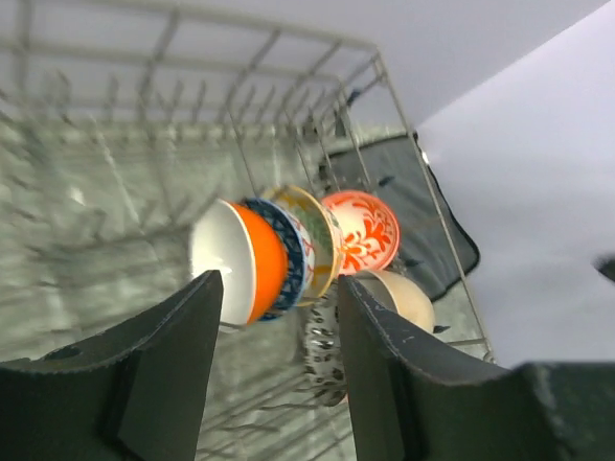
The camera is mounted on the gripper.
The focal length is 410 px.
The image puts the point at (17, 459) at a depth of 1.7 inches.
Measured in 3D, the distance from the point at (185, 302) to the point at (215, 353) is 13.7 inches.
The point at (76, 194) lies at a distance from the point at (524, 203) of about 26.1 inches.
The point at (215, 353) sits 16.9 inches from the camera.
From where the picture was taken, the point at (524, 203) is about 27.4 inches away.
